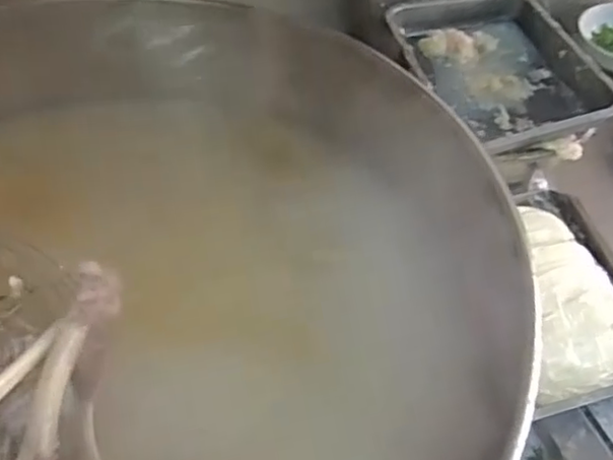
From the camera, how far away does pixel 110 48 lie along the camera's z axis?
36.10 inches

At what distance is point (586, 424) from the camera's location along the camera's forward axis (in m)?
0.828

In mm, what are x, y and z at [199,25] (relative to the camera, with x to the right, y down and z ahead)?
(-140, -269, 917)

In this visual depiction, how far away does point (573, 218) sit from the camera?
997mm

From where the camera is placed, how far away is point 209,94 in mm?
923

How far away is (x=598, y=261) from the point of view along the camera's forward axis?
36.20 inches

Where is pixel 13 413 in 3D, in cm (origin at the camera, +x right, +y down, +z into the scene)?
(-29.3, 18.7, 68.1)

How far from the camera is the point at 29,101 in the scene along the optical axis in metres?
0.934

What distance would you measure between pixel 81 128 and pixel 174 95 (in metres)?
0.131

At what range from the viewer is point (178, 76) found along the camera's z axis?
0.930 metres

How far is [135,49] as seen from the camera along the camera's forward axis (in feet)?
3.021

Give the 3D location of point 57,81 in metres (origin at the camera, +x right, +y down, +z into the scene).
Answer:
(-0.330, -0.195, 0.928)

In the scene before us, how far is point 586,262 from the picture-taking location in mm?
900
